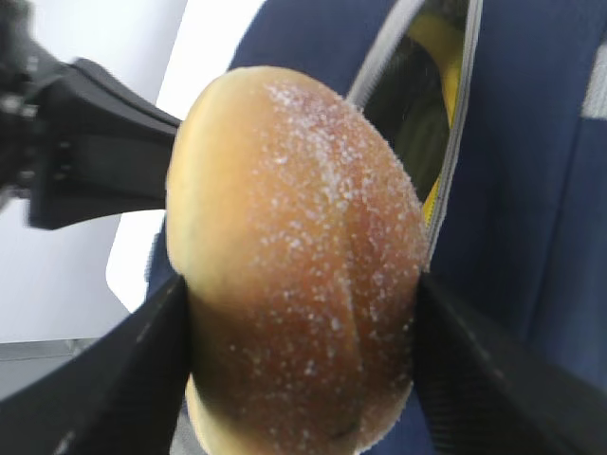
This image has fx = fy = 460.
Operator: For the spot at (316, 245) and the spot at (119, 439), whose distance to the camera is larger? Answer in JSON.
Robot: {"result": "spot at (316, 245)"}
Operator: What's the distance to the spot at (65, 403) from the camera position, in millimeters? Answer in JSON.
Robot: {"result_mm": 68}
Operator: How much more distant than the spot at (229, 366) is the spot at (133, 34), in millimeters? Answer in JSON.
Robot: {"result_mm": 554}
